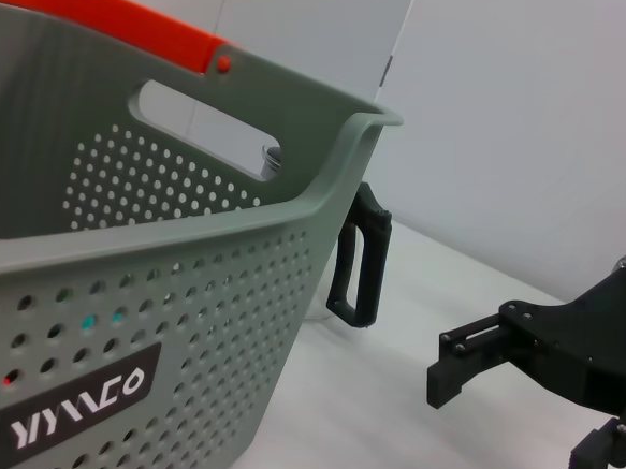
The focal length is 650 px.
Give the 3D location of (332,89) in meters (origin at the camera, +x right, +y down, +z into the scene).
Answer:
(0.010, -0.073, 0.329)

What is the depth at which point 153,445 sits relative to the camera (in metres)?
0.230

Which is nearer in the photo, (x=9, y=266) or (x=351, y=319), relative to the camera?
(x=9, y=266)

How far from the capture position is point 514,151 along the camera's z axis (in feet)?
2.711

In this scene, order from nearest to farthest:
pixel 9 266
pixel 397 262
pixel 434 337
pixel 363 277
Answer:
pixel 9 266 → pixel 363 277 → pixel 434 337 → pixel 397 262

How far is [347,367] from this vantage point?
47.0 cm

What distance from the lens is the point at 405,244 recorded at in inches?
31.80

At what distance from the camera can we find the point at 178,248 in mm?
193

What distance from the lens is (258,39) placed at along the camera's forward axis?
0.745m

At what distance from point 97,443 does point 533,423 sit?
378mm

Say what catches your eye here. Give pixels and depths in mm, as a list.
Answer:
- storage bin [245, 292]: 243 mm

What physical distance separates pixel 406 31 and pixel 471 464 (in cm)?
60.5

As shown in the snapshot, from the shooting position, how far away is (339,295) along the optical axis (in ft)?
1.652

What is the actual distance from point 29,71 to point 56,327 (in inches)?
11.31

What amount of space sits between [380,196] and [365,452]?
56.3 centimetres

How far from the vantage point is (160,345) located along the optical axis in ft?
0.678

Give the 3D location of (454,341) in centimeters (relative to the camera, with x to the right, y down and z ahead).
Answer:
(7.0, 5.4, 32.7)

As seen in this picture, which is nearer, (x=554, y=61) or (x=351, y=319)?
(x=351, y=319)
